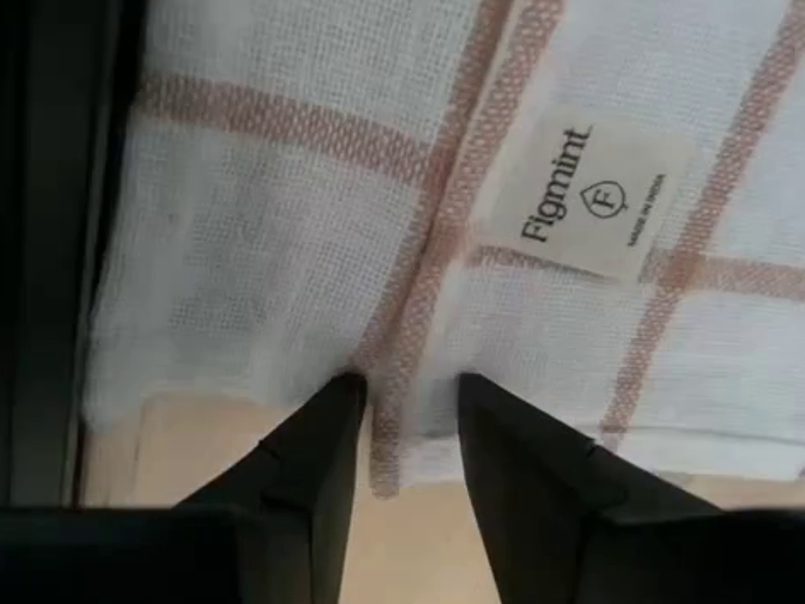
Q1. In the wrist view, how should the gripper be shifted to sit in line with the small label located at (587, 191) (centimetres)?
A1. 2.8 cm to the right and 4.2 cm up

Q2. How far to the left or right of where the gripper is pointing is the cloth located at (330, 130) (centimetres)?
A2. 1.5 cm to the left

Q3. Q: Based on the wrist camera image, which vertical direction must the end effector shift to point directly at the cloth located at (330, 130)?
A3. up

